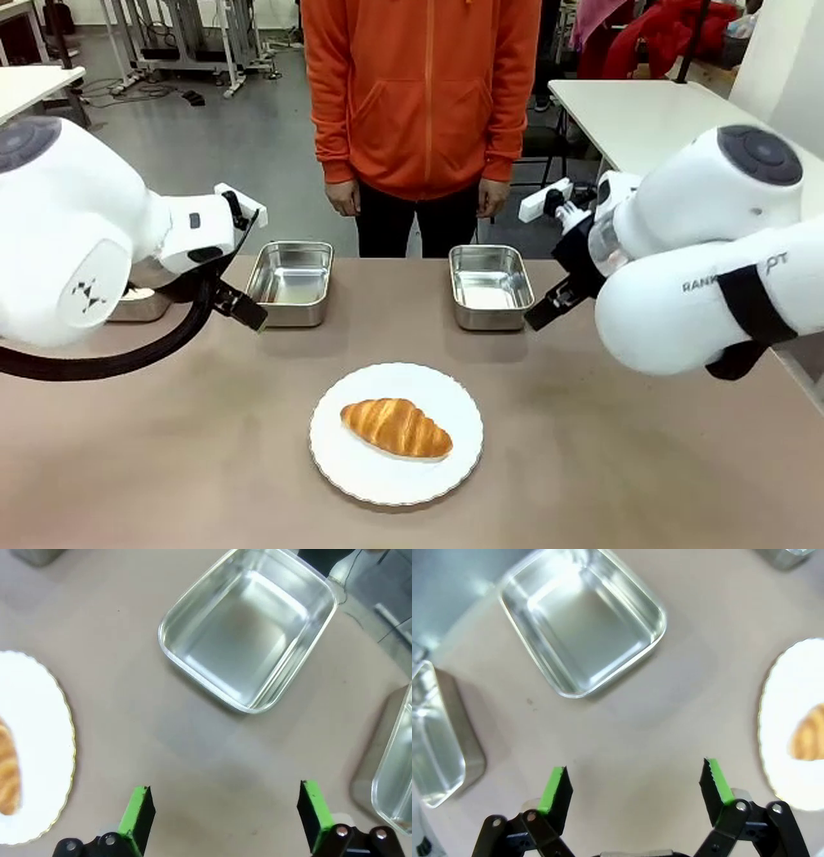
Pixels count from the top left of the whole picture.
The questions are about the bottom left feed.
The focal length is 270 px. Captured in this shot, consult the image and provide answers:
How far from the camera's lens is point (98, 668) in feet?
0.890

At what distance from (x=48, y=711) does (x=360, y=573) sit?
79.24 inches

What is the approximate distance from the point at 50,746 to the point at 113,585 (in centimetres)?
20.1

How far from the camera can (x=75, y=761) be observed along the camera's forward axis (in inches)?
9.88

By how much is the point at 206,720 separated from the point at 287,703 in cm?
9.3

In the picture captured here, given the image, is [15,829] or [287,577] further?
[287,577]

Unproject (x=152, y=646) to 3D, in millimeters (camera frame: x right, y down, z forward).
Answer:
(-58, -62, 282)

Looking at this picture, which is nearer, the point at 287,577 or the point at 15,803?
the point at 15,803

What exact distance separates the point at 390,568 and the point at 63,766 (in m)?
2.424

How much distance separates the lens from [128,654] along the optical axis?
0.278m

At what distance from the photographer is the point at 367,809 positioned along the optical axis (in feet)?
0.866

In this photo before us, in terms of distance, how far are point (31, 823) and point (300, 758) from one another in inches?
12.06

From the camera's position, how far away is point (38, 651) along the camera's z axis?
0.874 feet

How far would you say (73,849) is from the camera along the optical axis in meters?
0.081

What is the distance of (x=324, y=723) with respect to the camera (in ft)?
0.950

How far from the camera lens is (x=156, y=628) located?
0.286 meters

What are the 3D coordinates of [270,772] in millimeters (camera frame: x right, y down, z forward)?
(69, 75, 272)

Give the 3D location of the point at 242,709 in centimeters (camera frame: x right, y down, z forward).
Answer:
(3.2, 0.6, 22.9)

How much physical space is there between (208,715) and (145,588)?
171 mm

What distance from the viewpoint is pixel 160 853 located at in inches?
9.58

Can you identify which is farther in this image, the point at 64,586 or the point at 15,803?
the point at 64,586
